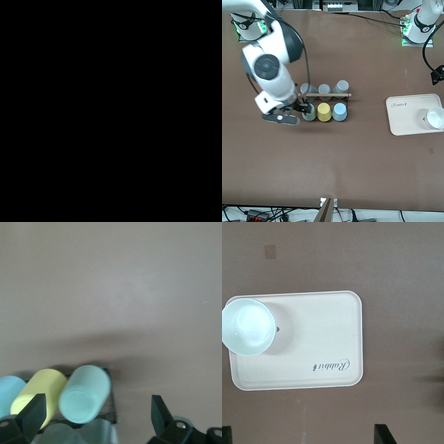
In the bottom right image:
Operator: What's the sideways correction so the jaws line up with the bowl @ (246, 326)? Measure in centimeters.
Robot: Left by 15.4 cm
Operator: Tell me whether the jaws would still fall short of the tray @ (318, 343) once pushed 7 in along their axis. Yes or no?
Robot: Yes
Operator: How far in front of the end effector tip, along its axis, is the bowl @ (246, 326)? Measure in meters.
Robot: About 0.380 m
